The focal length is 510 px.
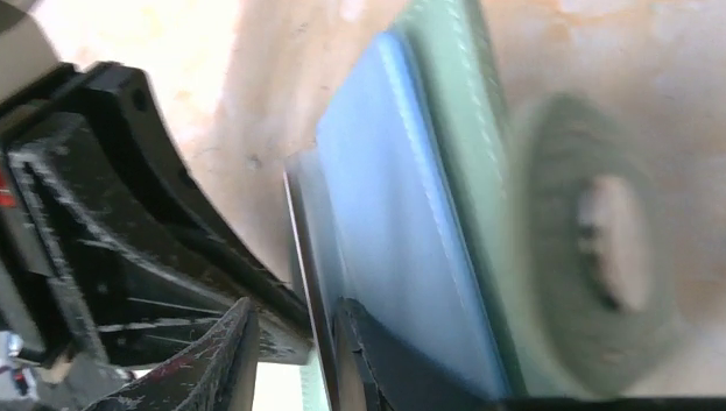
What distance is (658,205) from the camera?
5.39 inches

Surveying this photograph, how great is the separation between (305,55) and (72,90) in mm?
104

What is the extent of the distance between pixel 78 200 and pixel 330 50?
12.2cm

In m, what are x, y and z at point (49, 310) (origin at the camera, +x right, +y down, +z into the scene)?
(-0.109, 0.036, 0.163)

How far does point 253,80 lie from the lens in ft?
0.815

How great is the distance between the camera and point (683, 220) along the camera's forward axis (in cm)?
13.3

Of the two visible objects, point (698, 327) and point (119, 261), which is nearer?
point (698, 327)

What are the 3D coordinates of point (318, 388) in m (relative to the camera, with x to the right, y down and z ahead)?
(-0.018, 0.072, 0.195)

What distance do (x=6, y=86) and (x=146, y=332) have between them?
9.6cm

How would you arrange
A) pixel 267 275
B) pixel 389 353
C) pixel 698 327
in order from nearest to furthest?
pixel 389 353 → pixel 698 327 → pixel 267 275

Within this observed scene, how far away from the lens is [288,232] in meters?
0.224

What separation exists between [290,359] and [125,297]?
0.217 feet

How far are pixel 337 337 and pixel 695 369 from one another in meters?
0.089

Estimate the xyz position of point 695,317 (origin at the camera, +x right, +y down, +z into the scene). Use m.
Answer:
(0.081, 0.028, 0.129)

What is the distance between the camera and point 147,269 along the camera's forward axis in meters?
0.155

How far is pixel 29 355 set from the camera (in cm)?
16.5

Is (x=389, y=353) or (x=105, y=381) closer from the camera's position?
(x=389, y=353)

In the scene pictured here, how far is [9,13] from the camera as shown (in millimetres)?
137

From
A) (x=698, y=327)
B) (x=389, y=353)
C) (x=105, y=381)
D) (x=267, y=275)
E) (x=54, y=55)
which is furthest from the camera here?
(x=105, y=381)

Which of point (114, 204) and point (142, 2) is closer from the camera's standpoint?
point (114, 204)

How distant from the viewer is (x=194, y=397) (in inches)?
2.85

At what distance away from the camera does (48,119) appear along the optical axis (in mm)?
136

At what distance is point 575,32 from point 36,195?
0.523ft
